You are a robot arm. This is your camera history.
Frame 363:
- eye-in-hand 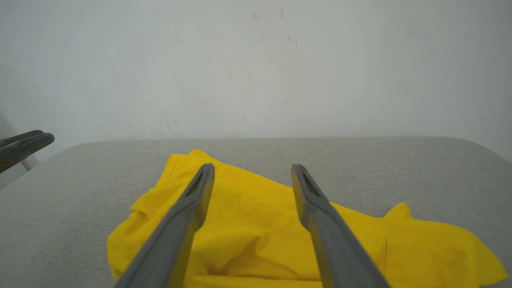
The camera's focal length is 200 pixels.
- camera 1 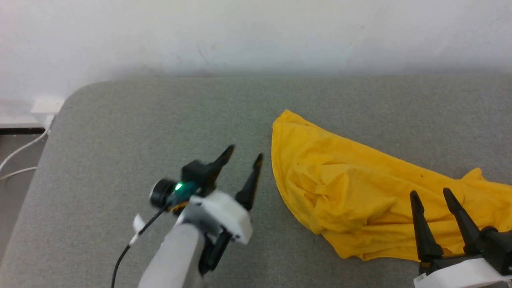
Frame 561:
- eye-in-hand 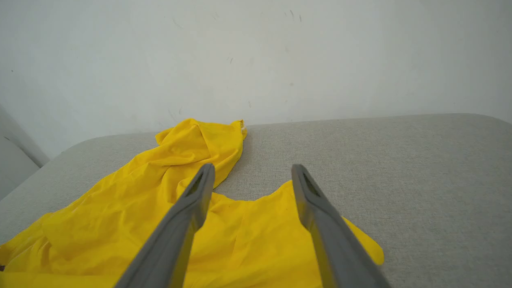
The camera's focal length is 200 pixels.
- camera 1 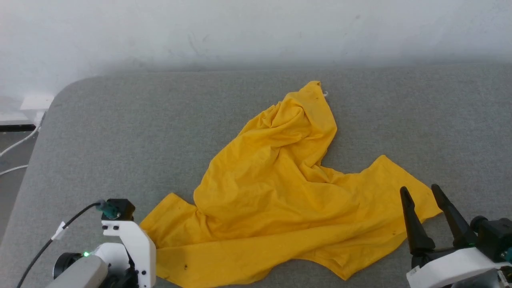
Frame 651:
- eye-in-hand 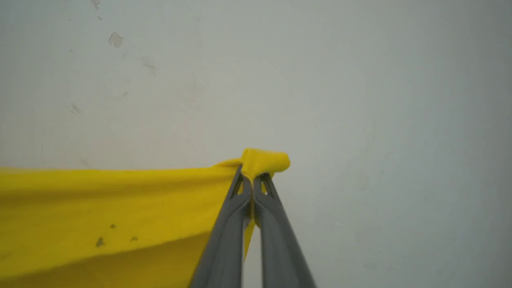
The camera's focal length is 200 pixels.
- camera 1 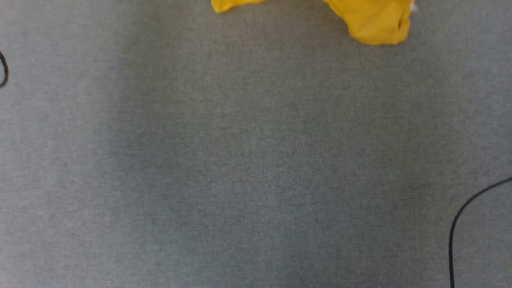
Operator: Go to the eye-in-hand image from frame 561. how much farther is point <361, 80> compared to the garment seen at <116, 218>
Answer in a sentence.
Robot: The extra depth of point <361, 80> over the garment seen at <116, 218> is 28.0 centimeters.
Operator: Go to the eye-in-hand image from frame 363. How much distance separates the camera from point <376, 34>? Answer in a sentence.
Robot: Measured from the camera, point <376, 34> is 45.4 centimeters away.
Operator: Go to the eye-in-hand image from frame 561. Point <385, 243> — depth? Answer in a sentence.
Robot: The photo places point <385, 243> at a depth of 20.2 centimeters.
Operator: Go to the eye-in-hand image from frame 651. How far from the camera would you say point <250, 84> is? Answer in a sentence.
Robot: From where the picture was taken, point <250, 84> is about 27.4 centimeters away.
